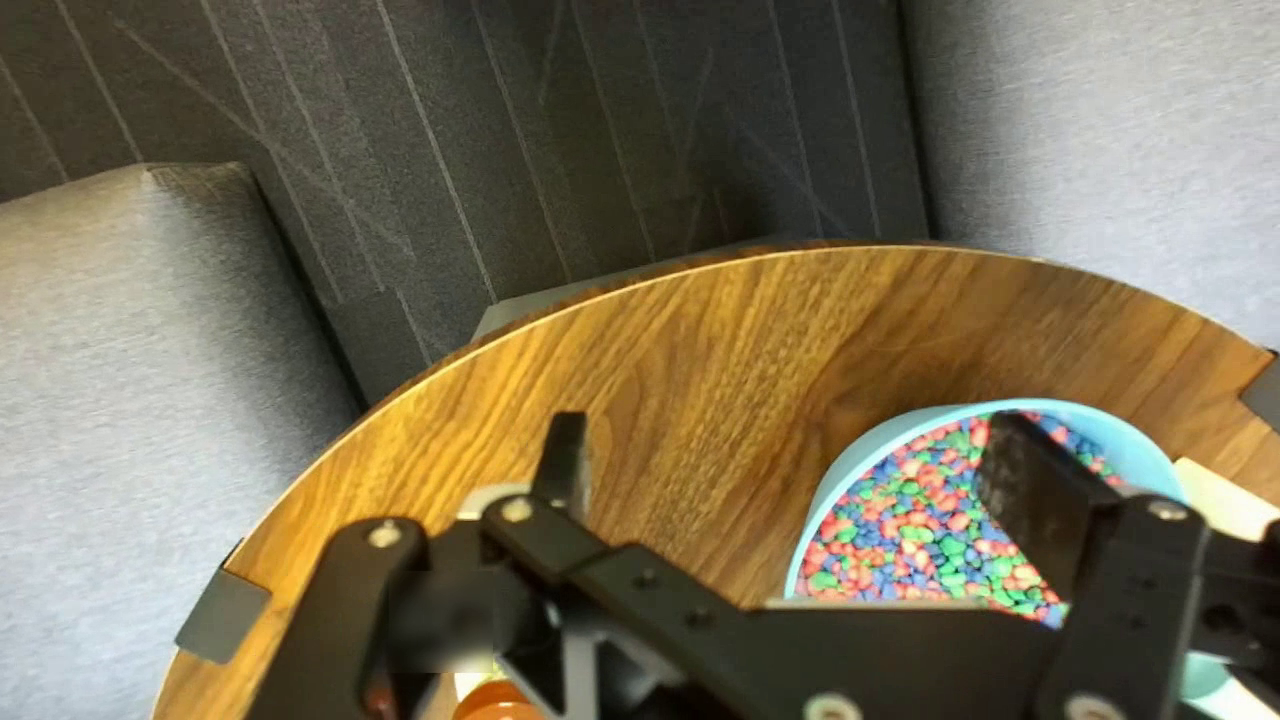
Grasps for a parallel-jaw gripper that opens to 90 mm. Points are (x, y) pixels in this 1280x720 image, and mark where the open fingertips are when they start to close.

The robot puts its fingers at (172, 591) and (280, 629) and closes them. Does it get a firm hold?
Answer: Yes

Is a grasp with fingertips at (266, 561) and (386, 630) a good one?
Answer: No

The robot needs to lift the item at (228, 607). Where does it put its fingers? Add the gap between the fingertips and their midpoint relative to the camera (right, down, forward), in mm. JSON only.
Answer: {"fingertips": [[175, 592], [276, 635]], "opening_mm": 50, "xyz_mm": [-201, 121, 353]}

